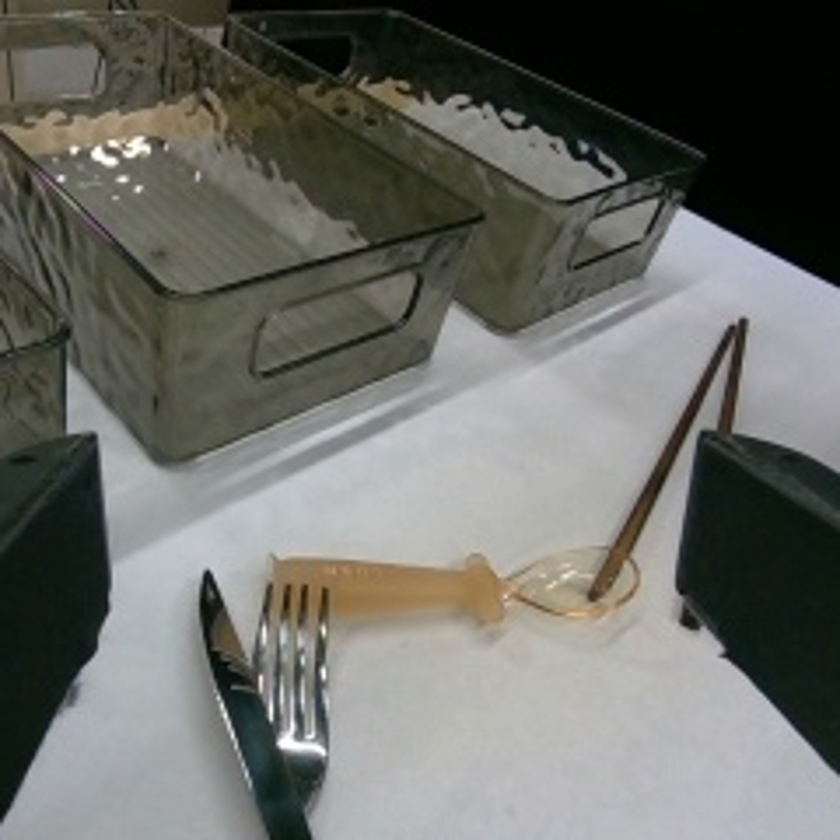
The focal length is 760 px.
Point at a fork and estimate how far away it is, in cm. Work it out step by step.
Location: (288, 663)
Opposite edges: (290, 586), (290, 768)
Size in the image = 768 − 586 = 182 px
True size ≈ 5.6 cm
Depth = focal length × true size / size in the image = 760 × 5.6 / 182 = 23.4 cm
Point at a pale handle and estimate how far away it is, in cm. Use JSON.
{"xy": [376, 586], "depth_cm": 25.5}
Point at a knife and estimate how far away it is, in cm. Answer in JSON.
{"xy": [267, 775], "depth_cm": 19.7}
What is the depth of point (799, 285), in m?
0.513
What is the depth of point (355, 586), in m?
0.252
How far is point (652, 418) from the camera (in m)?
0.364
